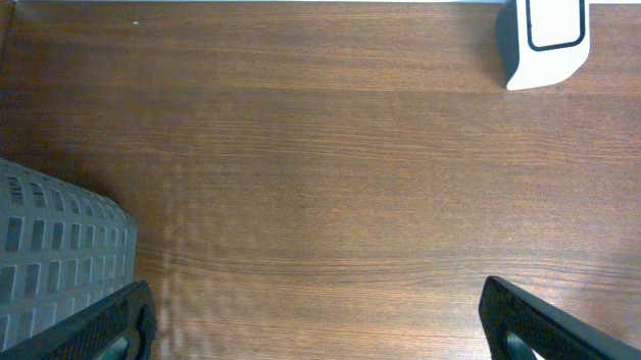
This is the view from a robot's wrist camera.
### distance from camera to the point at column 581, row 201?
Roughly 17.7 inches from the viewpoint.

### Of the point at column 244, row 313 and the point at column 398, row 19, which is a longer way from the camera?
My answer is the point at column 398, row 19.

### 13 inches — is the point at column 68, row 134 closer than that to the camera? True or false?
False

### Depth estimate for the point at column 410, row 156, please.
About 18.4 inches from the camera.

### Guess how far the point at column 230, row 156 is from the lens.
18.8 inches or so.

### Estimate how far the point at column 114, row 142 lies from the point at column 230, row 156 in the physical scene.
I get 7.0 inches.

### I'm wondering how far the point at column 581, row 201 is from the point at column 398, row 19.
It's about 14.5 inches.

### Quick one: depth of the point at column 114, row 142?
About 19.2 inches from the camera.

